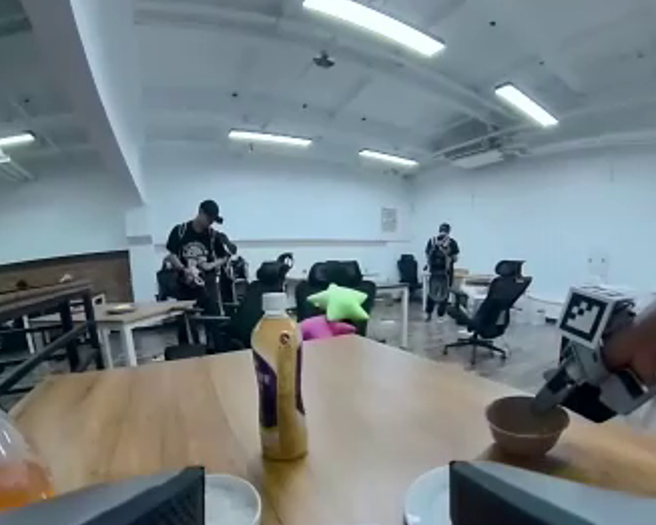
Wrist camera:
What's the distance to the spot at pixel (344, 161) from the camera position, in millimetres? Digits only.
6561

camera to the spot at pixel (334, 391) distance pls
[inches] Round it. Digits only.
23

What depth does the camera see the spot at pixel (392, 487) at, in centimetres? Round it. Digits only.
28

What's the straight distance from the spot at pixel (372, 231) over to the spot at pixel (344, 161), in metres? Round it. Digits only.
1.66

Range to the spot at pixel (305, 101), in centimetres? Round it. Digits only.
467

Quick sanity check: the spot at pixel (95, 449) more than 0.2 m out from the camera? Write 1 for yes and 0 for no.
1

